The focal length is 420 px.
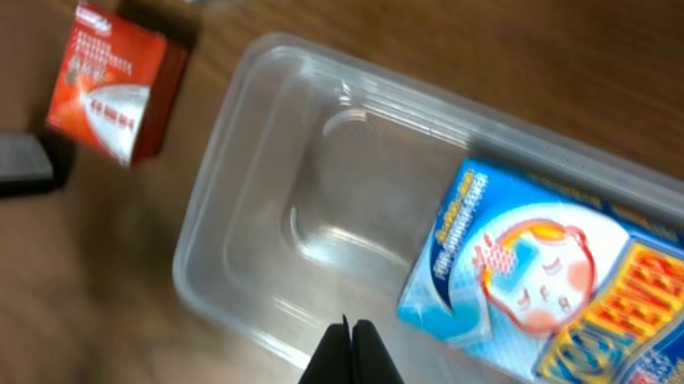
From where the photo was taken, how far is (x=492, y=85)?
0.814ft

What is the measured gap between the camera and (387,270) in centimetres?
27.2

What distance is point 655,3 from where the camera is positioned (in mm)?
225

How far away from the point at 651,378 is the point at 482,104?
173 mm

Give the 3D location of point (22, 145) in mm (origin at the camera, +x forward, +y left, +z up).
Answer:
(304, 232, 34)

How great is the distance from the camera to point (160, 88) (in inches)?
10.87

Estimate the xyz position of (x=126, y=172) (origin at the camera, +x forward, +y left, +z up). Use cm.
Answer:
(31.2, 16.1, 1.5)

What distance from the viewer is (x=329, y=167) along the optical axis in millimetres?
276

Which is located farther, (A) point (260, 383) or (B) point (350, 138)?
(A) point (260, 383)

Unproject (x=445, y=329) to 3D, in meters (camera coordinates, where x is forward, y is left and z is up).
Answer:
(0.234, -0.059, -0.079)

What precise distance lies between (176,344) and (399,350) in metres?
0.170

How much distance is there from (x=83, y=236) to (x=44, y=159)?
0.064 metres

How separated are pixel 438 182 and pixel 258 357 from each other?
180 mm

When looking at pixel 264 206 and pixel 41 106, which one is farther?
pixel 41 106

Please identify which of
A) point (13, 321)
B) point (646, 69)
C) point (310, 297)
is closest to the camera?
point (646, 69)

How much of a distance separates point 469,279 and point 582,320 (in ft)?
0.200

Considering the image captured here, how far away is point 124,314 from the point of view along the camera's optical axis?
324mm

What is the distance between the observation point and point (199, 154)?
0.297 metres

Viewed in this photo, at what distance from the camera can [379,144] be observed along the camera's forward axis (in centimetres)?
26.7

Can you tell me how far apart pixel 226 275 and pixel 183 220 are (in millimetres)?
51

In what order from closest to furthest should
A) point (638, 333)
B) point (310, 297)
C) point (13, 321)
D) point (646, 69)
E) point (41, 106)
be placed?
point (638, 333) < point (646, 69) < point (310, 297) < point (41, 106) < point (13, 321)

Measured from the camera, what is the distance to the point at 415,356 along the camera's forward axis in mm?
273

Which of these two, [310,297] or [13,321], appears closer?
[310,297]
